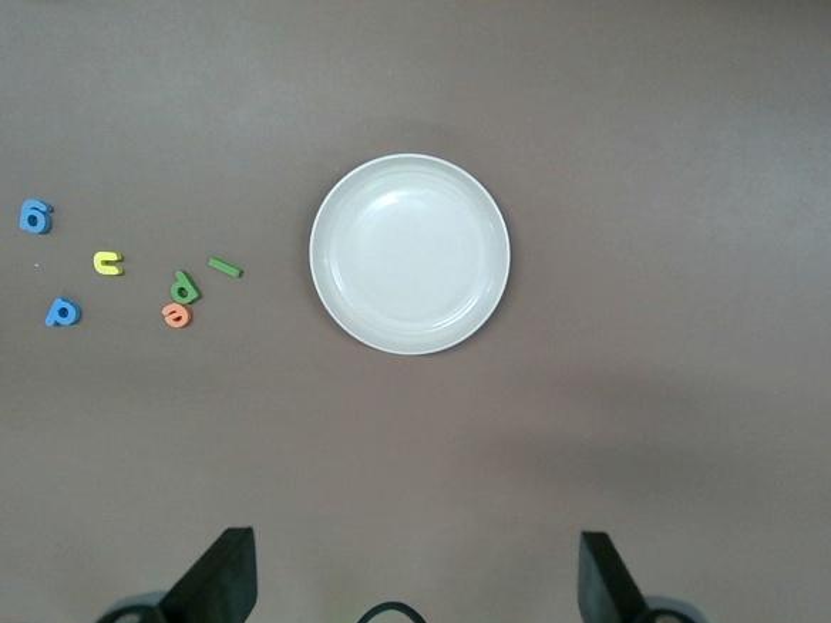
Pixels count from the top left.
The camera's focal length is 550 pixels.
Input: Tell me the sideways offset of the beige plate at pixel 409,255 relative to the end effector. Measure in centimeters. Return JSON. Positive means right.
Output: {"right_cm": -3.7}
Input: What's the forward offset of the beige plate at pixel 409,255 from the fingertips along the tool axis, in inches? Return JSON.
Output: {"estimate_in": 16.5}
